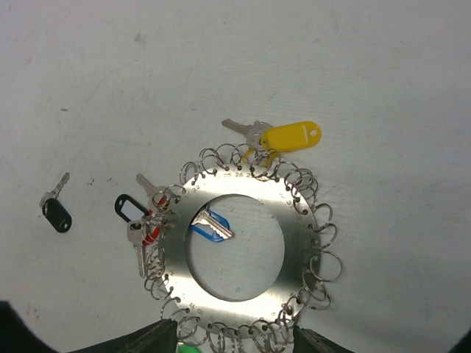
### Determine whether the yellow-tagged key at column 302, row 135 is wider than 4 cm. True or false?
False.

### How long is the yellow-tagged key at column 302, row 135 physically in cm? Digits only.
4.8

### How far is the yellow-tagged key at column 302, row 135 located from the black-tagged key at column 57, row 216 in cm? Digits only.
26.6

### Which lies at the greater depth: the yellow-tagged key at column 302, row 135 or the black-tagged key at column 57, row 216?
black-tagged key

